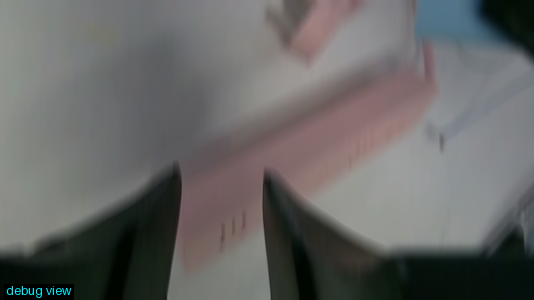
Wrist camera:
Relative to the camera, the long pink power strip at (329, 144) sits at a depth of 0.207 m.
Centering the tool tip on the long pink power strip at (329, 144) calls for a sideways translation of 0.059 m right.
